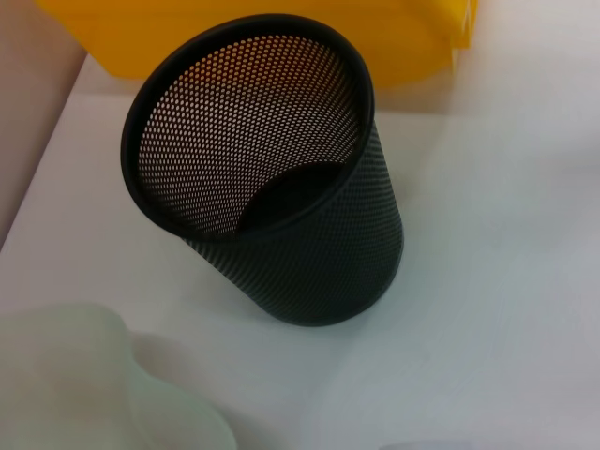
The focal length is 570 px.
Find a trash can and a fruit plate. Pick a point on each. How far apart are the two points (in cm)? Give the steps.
Trash can: pixel (282, 38), depth ~ 20.2 cm
Fruit plate: pixel (95, 388), depth ~ 24.3 cm
Difference in the image plane ~ 15.6 cm
Depth difference = 24.3 - 20.2 = 4.1 cm
Straight-line distance = sqrt(difference in the image plane**2 + depth difference**2) = sqrt(15.6**2 + 4.1**2) = 16.1 cm
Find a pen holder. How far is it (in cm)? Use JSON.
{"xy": [273, 179], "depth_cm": 27.8}
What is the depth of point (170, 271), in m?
0.285
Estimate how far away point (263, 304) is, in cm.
23.7
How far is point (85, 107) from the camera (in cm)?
34.9
